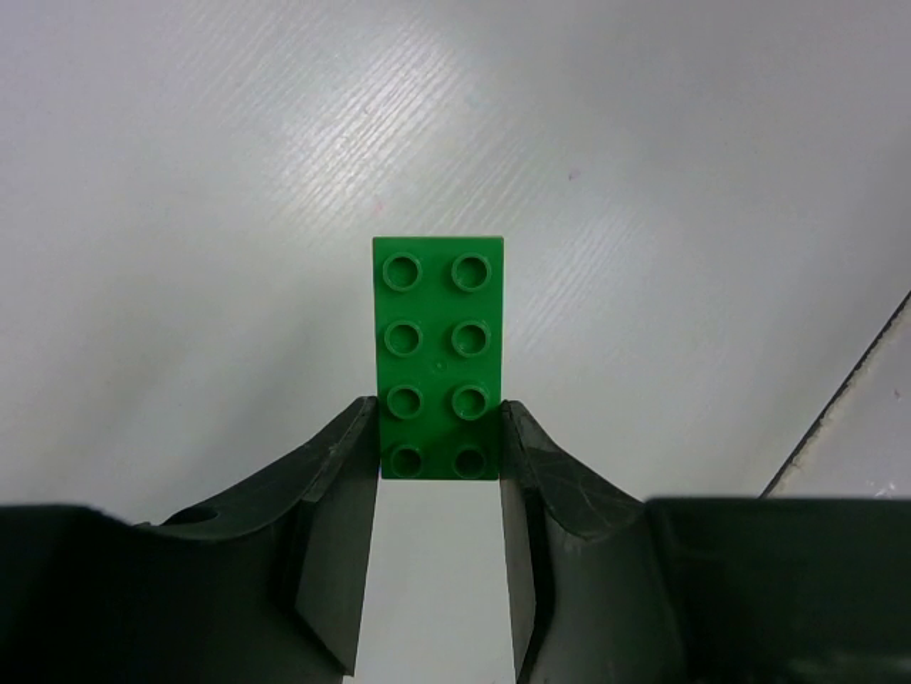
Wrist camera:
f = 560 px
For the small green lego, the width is 31 millimetres.
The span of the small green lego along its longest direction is 60 millimetres.
